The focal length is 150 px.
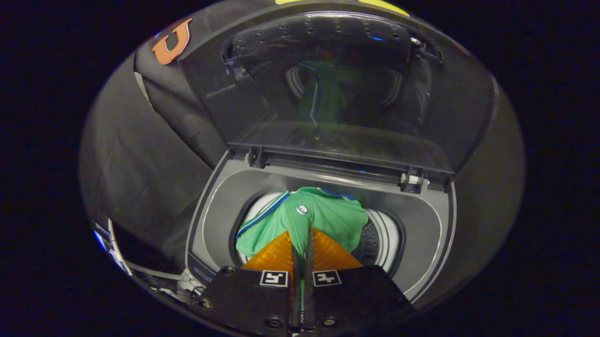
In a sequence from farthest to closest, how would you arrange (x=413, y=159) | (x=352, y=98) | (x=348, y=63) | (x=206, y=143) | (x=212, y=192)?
(x=206, y=143) > (x=212, y=192) > (x=413, y=159) > (x=352, y=98) > (x=348, y=63)

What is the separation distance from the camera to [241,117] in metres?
0.176

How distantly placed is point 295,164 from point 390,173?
0.124 m

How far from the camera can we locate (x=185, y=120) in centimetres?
55.6

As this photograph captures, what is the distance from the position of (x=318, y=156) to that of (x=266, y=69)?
5.14 inches

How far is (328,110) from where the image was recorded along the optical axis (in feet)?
0.479

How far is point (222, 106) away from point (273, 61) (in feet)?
0.334

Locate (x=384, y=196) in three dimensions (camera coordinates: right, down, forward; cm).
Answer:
(9.9, 3.7, 16.7)

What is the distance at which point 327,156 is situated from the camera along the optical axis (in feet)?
0.600

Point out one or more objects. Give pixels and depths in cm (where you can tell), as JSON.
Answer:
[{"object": "open washing machine", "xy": [323, 224]}, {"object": "lid", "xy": [328, 84], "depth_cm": 11.7}]

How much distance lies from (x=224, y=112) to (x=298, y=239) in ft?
0.646

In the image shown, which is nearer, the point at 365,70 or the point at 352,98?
the point at 365,70

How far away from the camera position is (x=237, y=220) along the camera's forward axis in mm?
215

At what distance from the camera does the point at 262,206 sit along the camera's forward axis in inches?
9.25

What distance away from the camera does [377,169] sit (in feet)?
0.562

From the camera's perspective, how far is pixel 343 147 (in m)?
0.181

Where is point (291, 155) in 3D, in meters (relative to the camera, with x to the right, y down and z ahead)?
(-0.017, -0.023, 0.200)

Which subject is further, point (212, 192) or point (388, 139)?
point (212, 192)
